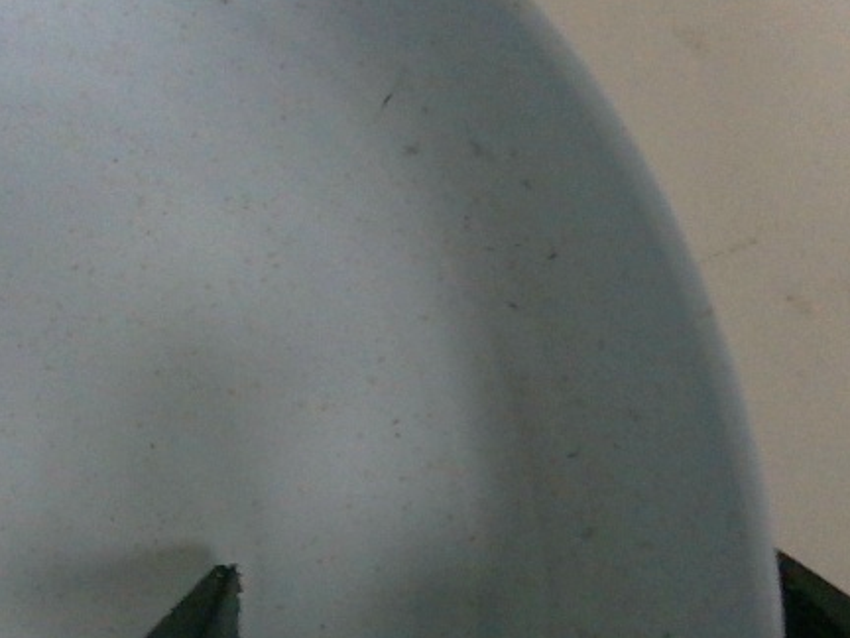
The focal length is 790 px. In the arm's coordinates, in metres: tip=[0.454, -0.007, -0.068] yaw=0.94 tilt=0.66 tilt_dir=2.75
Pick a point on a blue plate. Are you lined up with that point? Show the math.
Blue plate: pixel (156, 211)
Where the gripper would land, going straight down: (458, 571)
Offset right in the image ~ -0.042 m
Offset up in the image ~ 0.050 m
Image right, in the arm's axes = (cos(yaw), sin(yaw)) = (cos(0.94), sin(0.94)) = (0.590, 0.808)
Image up, in the arm's axes = (-sin(yaw), cos(yaw)) = (-0.808, 0.590)
Move = offset right * image right + offset up * image up = -0.042 * (0.590, 0.808) + 0.050 * (-0.808, 0.590) = (-0.065, -0.004) m
New position = tip + move = (0.454, -0.007) + (-0.065, -0.004) = (0.389, -0.011) m
Distance to move = sqrt((-0.065)**2 + (-0.004)**2) = 0.065 m
Lined up (within 0.02 m)? 0.065 >= 0.02, so no
